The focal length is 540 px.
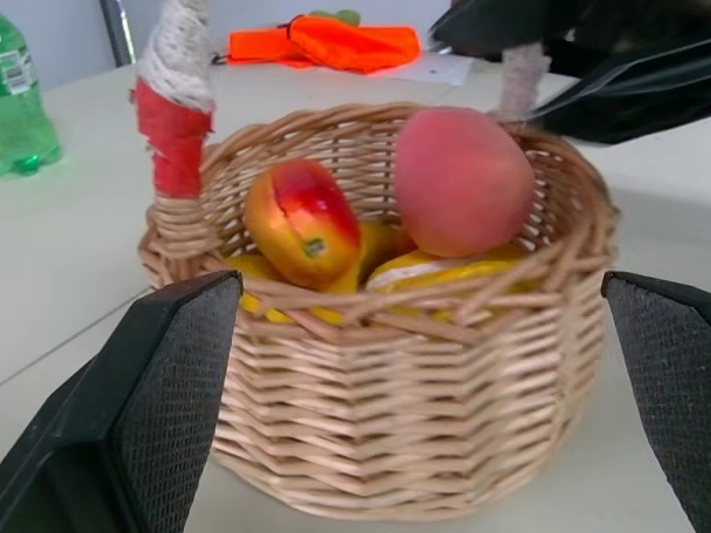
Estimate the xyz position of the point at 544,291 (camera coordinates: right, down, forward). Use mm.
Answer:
(60, 8, 170)

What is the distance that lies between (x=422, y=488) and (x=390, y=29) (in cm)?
72.0

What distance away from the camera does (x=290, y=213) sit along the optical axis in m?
0.232

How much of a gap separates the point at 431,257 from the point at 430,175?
1.70 inches

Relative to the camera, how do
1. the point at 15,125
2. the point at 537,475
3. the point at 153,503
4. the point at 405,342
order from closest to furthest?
the point at 153,503 → the point at 405,342 → the point at 537,475 → the point at 15,125

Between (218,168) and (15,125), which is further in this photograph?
(15,125)

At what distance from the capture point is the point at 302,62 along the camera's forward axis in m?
0.748

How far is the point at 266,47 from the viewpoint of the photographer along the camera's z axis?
0.753 m

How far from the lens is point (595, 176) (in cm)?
22.3

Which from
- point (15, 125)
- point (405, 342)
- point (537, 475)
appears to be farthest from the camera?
point (15, 125)

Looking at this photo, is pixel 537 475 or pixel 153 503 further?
pixel 537 475

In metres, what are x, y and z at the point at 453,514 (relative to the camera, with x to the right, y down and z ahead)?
(0.038, 0.095, 0.209)

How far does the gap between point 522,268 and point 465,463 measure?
0.255 feet

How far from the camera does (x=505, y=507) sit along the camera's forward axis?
0.211 meters

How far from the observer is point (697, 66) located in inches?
5.46

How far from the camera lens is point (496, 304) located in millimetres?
163

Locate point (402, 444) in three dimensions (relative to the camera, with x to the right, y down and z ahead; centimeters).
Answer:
(1.6, 6.0, 18.3)

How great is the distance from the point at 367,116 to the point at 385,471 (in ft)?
0.640

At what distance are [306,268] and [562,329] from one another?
0.109 meters

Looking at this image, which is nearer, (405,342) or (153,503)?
(153,503)

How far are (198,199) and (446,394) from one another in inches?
3.99

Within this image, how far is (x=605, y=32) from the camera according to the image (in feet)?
0.694

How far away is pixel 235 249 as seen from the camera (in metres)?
0.294
